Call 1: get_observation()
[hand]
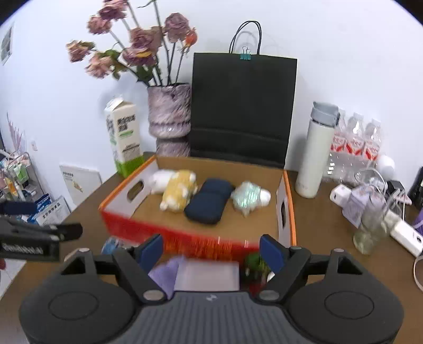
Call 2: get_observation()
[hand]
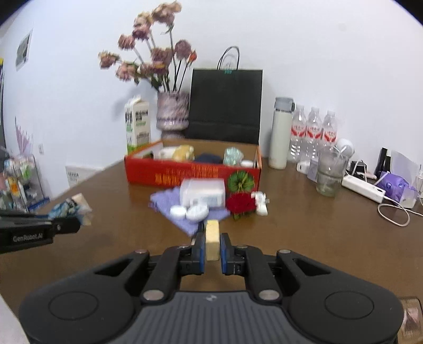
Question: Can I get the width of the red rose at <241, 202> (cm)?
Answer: 5.5

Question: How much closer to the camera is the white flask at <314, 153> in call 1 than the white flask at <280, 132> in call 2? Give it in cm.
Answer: 17.7

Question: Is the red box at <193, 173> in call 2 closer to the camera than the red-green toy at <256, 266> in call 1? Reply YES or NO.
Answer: NO

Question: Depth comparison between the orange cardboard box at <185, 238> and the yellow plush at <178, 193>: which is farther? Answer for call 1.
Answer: yellow plush

